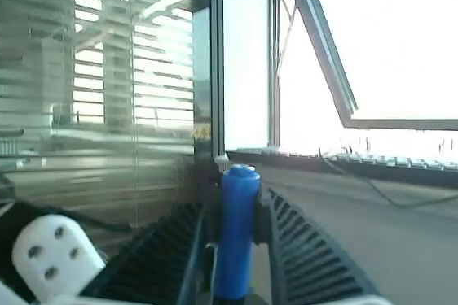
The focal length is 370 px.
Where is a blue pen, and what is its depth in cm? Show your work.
Location: (234, 242)
Edge pixels: (218, 241), (252, 244)
Size in the image = √((252 − 218)² + (244 − 241)²) = 34 px
Real size ≈ 1.2 cm
Depth = focal length × real size ÷ size in the image = 370 × 1.2 ÷ 34 = 13.1 cm
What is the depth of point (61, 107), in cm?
65.3
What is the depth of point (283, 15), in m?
0.967
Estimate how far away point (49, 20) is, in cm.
64.4
